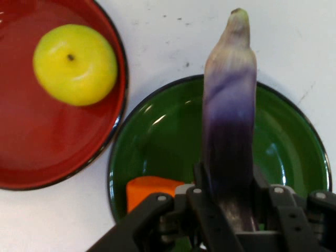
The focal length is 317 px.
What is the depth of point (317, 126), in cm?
34.6
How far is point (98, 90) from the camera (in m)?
0.33
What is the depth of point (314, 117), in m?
0.35
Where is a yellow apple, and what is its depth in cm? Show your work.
Pixel: (74, 64)
Opposite edges: (48, 92), (103, 37)
Span in the image = √((103 − 48)² + (92 − 37)²) = 78 px
True span ≈ 8.0 cm
Distance = focal length × true span / span in the image = 317 × 8.0 / 78 = 32.5 cm
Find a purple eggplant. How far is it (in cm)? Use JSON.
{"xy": [230, 113], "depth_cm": 15.2}
